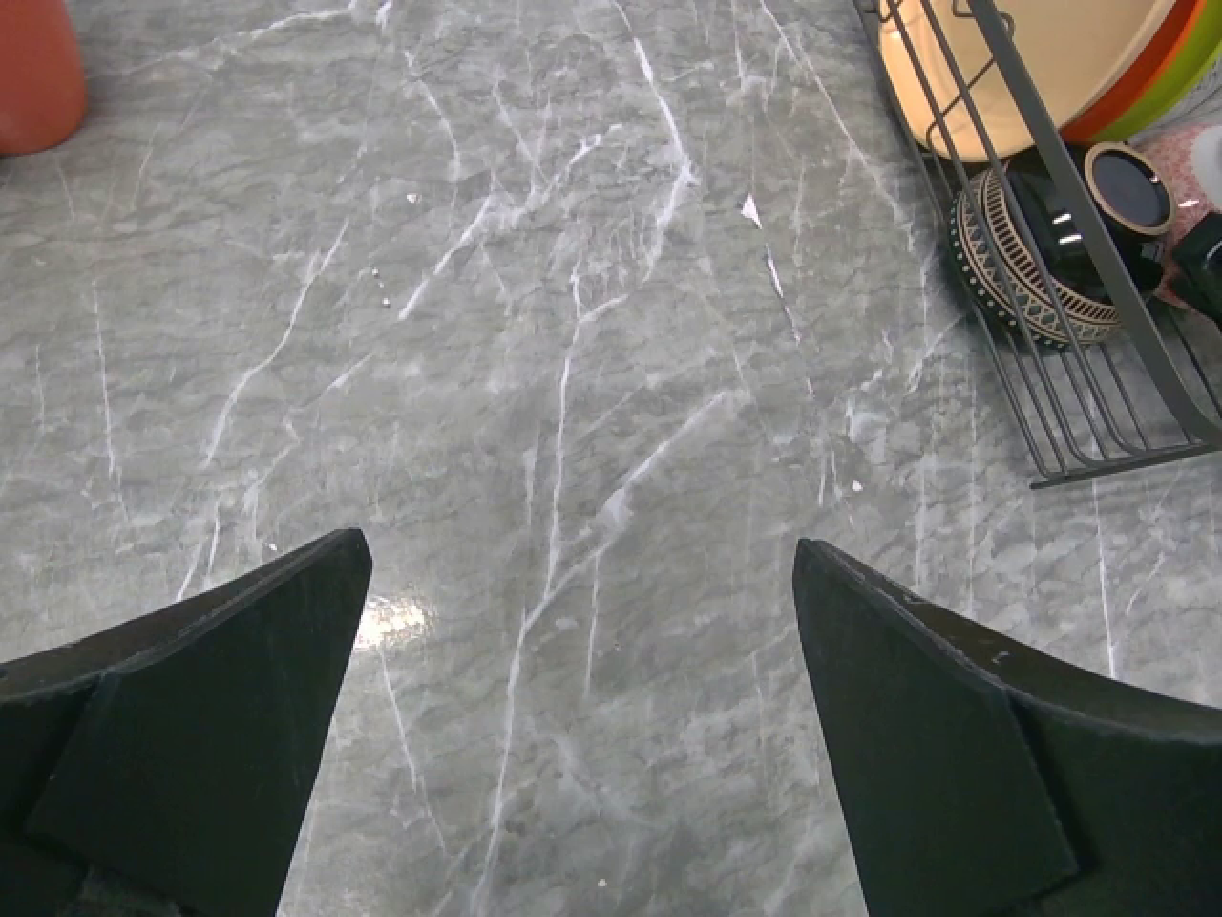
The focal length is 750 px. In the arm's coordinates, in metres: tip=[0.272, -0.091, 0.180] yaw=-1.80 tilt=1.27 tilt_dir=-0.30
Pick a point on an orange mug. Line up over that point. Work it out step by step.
Orange mug: pixel (41, 58)
Spot straight below the gripper: (499, 658)
Offset right in the image ~ -0.204 m
Offset up in the image ~ 0.218 m
Image right, in the arm's axes = (cos(yaw), sin(yaw)) = (cos(-1.80), sin(-1.80)) = (-0.227, -0.974)
Image up, in the arm's axes = (-sin(yaw), cos(yaw)) = (0.974, -0.227)
Move = offset right * image right + offset up * image up = -0.204 * (-0.227, -0.974) + 0.218 * (0.974, -0.227) = (0.259, 0.149) m
Target = tip + move = (0.272, -0.091) + (0.259, 0.149) = (0.531, 0.058) m
Length of the move = sqrt(0.259**2 + 0.149**2) = 0.299 m
Already lined up (within 0.02 m)? 0.299 >= 0.02, so no
